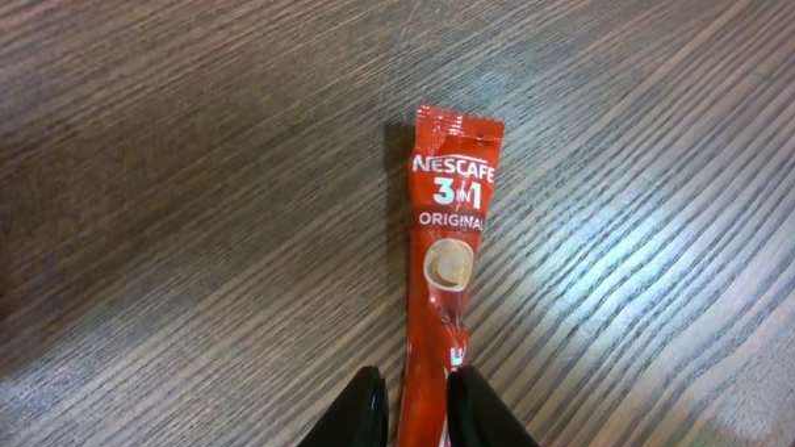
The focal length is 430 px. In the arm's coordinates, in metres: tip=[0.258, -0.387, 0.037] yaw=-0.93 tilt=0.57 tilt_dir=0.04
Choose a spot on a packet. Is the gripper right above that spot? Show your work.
Packet: at (454, 158)
Going straight down, the gripper lands at: (368, 340)
Offset right in the picture: about 0.023 m
Offset up in the picture: about 0.060 m
Picture right, in the arm's axes = (cos(yaw), sin(yaw)) = (cos(-0.93), sin(-0.93)) = (0.598, -0.802)
Picture up, in the arm's axes = (-sin(yaw), cos(yaw)) = (0.802, 0.598)
Move = offset right * picture right + offset up * picture up = 0.023 * (0.598, -0.802) + 0.060 * (0.802, 0.598) = (0.062, 0.017) m
Target = tip + move = (0.258, -0.387) + (0.062, 0.017) = (0.320, -0.370) m
Distance to move = sqrt(0.062^2 + 0.017^2) = 0.064 m
Lined up (within 0.02 m)? 0.064 >= 0.02, so no
